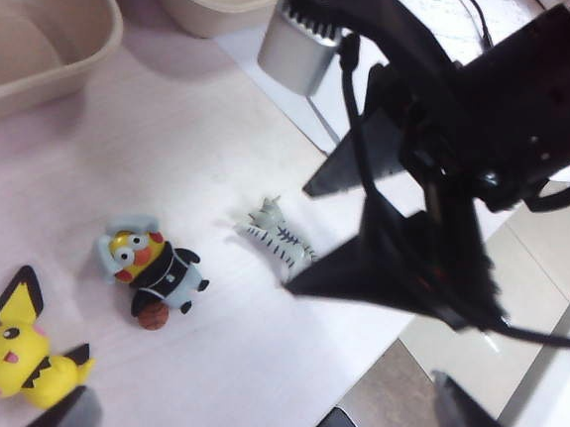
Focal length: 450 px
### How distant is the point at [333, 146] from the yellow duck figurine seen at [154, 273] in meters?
~0.175 m

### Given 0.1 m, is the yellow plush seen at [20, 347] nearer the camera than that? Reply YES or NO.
NO

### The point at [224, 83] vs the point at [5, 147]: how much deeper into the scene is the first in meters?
~0.071 m

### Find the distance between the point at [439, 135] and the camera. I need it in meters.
~0.182 m

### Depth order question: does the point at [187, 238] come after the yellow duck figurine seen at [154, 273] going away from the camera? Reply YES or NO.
YES

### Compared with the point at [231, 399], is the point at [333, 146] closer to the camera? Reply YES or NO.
NO

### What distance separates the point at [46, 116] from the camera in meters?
~0.279 m

